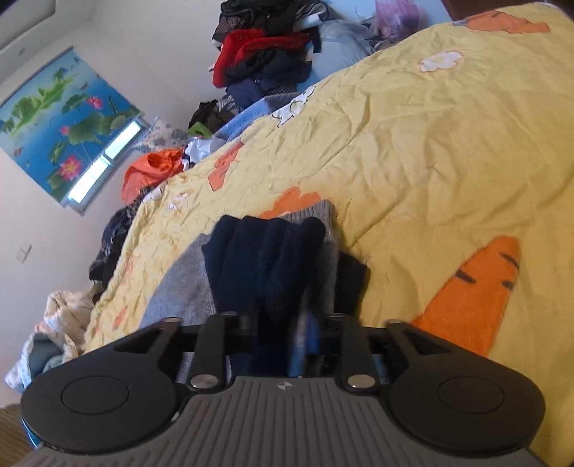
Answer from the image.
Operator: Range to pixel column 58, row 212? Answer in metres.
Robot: 1.63
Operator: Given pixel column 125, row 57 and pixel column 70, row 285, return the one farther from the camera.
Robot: pixel column 125, row 57
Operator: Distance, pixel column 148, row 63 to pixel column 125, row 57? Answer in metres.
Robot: 0.31
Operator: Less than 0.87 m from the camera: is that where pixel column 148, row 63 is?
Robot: No
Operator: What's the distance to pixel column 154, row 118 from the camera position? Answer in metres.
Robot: 2.31
